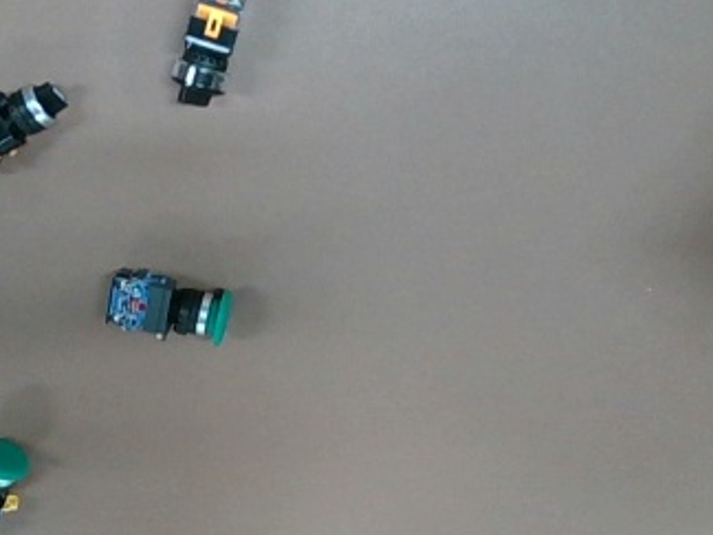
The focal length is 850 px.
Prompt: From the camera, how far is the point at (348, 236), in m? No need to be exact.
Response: Approx. 0.58 m

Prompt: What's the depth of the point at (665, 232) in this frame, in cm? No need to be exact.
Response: Approx. 60 cm

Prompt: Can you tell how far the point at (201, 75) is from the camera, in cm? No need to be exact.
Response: Approx. 51 cm

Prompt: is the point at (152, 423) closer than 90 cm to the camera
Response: Yes

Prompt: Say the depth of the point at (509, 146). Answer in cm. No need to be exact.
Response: Approx. 57 cm

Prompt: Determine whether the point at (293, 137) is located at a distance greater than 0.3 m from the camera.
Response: Yes

